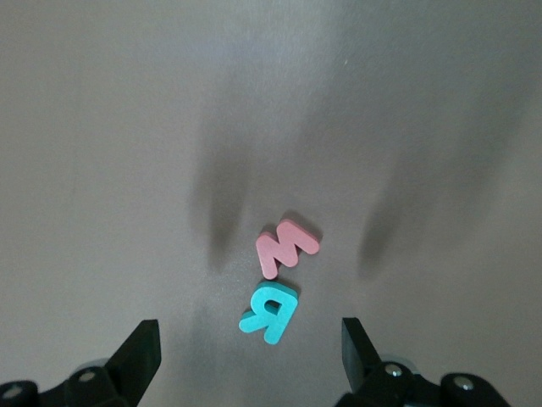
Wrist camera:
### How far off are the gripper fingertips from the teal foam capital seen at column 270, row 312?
2.6 centimetres away.

